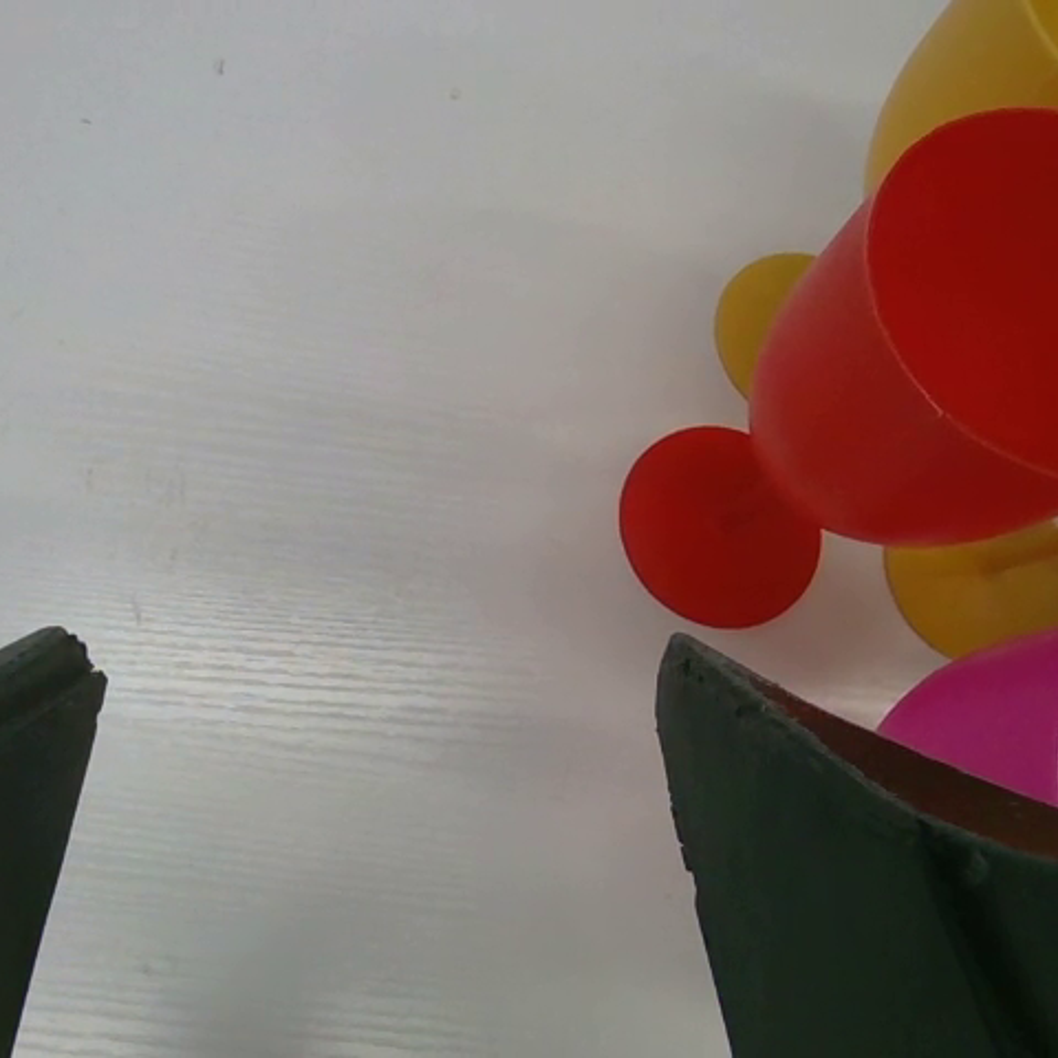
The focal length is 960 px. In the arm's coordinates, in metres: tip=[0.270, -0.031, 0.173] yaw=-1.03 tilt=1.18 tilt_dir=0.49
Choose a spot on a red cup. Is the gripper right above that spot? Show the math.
Red cup: pixel (1015, 364)
Where the gripper would land: (330, 734)
Gap right in the image ≈ 0.151 m
Gap up in the image ≈ 0.075 m
Image right, in the arm's axes = (cos(yaw), sin(yaw)) = (cos(-1.03), sin(-1.03)) = (0.515, -0.857)
Image up, in the arm's axes = (-sin(yaw), cos(yaw)) = (0.857, 0.515)
Move = gap right × image right + gap up × image up = 0.151 × (0.515, -0.857) + 0.075 × (0.857, 0.515) = (0.142, -0.091) m
New position = tip + move = (0.270, -0.031) + (0.142, -0.091) = (0.412, -0.122) m
Distance to move = √(0.142² + (-0.091)²) = 0.169 m
Lined up (within 0.02 m)? 0.169 ≥ 0.02, so no
